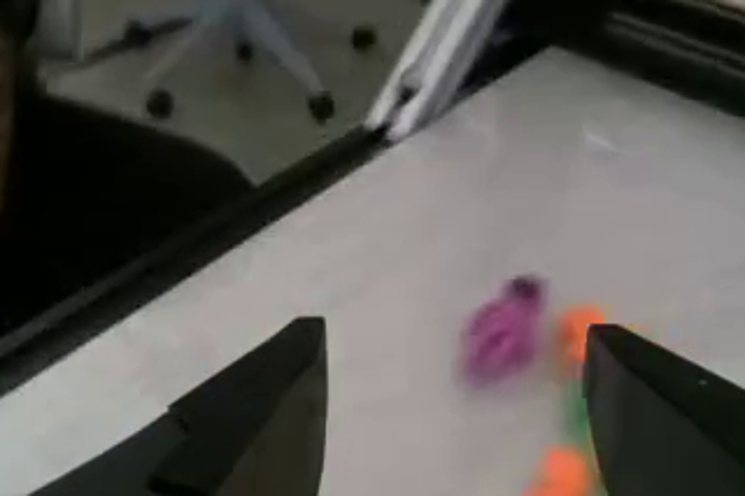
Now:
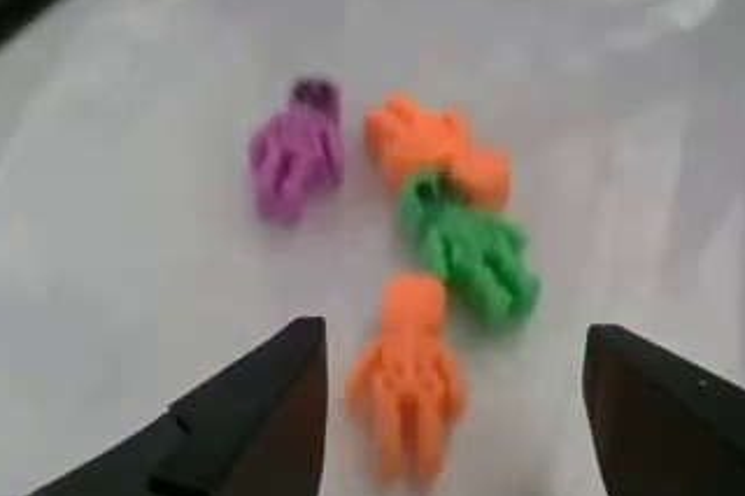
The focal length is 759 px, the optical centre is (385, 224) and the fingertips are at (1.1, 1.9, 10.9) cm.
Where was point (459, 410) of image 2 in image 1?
out of view
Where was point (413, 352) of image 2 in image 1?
out of view
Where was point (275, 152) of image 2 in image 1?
[486, 330]
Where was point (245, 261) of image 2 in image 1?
[442, 419]
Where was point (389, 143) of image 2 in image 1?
[570, 342]
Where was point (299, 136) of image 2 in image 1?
[509, 319]
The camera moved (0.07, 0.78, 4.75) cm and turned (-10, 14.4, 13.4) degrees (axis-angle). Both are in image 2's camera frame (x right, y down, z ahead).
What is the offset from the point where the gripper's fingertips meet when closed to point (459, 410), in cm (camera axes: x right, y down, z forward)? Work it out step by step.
Match in image 1: out of view, so can't triangulate
Estimated depth ≈ 13.1 cm
Right of the camera = (x - centre x) * depth / focal length = (459 - 385) * 13.1 / 759 = 1.3 cm
Down from the camera = (y - centre y) * depth / focal length = (410 - 224) * 13.1 / 759 = 3.2 cm
Offset = (right, down, depth) - fingertips = (1.3, 3.2, 13.1) - (1.1, 1.9, 10.9) = (0.2, 1.3, 2.2) cm
Between the fingers? no
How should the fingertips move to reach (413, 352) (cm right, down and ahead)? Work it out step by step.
Match in image 1: out of view, so can't triangulate
Estimated depth ≈ 13.2 cm
Right of the camera = (x - centre x) * depth / focal length = (413 - 385) * 13.2 / 759 = 0.5 cm
Down from the camera = (y - centre y) * depth / focal length = (352 - 224) * 13.2 / 759 = 2.2 cm
Offset = (right, down, depth) - fingertips = (0.5, 2.2, 13.2) - (1.1, 1.9, 10.9) = (-0.6, 0.3, 2.3) cm
Between the fingers? no
